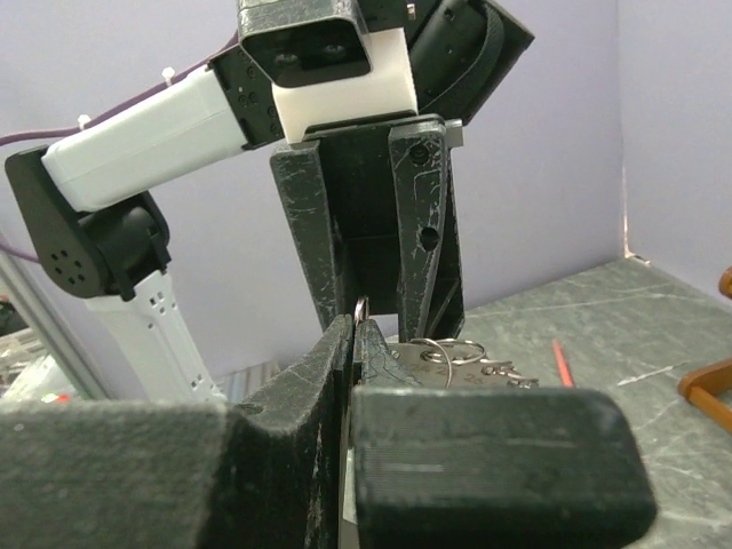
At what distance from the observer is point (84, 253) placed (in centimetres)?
36.1

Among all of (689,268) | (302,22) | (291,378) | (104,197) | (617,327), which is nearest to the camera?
(291,378)

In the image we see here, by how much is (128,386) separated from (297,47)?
821mm

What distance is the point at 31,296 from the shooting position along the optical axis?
2.240ft

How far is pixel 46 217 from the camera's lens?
0.352 meters

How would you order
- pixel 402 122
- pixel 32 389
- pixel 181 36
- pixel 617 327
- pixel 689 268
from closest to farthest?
pixel 402 122 → pixel 181 36 → pixel 617 327 → pixel 689 268 → pixel 32 389

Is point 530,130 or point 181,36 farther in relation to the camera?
point 530,130

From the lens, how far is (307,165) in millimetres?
184

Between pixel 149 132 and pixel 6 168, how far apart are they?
0.134 metres

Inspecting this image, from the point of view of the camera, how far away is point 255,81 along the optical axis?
26.0 centimetres

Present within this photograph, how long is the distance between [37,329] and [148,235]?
1.489ft

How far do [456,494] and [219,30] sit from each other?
724 millimetres

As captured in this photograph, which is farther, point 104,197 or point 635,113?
point 635,113

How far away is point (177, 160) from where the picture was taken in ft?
1.024

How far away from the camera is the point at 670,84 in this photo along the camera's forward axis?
66.4 cm

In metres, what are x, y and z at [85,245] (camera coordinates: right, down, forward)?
(-0.233, -0.021, 0.359)

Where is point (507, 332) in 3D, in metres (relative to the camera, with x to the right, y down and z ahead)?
(0.222, 0.102, 0.752)

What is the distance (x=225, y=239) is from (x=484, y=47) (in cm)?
59.7

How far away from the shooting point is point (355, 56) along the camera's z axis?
168mm

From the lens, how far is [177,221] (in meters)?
0.713

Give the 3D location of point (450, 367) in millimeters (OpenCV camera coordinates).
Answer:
(29, 37, 173)

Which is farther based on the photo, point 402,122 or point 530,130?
point 530,130

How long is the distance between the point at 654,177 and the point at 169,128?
77.0 cm
